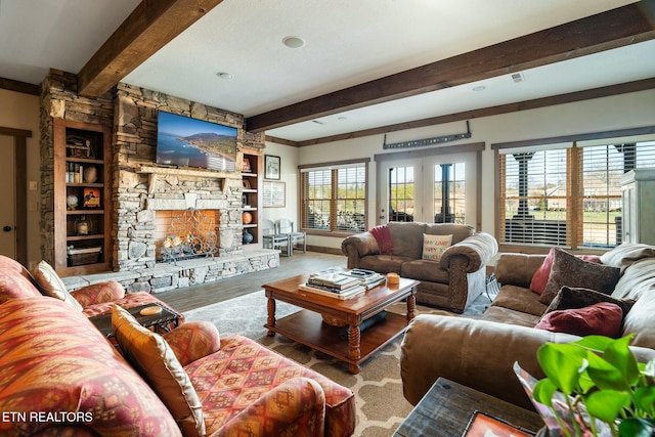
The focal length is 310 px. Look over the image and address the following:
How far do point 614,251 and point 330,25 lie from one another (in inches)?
113

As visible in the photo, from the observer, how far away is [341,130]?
678cm

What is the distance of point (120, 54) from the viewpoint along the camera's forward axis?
9.02ft

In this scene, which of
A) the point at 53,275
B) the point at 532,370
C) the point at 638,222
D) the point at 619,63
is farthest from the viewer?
the point at 619,63

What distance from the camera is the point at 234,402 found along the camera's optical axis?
1230mm

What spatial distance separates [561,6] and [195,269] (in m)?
4.93

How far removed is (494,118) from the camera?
5.09m

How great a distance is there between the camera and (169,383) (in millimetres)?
888

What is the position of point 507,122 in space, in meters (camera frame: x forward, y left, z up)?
(4.98, -2.90, 1.55)

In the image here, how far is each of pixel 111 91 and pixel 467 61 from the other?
447 centimetres

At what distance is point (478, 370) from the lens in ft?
3.47

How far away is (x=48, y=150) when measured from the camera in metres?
3.83

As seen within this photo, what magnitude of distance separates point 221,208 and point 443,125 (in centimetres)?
420

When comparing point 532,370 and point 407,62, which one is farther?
point 407,62

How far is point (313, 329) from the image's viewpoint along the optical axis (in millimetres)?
2627

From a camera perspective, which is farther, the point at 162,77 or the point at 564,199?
the point at 564,199

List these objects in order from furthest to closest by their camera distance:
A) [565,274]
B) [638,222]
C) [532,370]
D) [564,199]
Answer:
[564,199], [638,222], [565,274], [532,370]

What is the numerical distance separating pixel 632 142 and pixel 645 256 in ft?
10.9

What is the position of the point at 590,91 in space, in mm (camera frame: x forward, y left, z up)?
(4340, -3691, 1784)

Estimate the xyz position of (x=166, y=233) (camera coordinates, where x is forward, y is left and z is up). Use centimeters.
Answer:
(478, 249, -24)

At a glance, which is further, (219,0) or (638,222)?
(638,222)

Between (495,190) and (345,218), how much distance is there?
10.5ft

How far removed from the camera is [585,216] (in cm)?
454
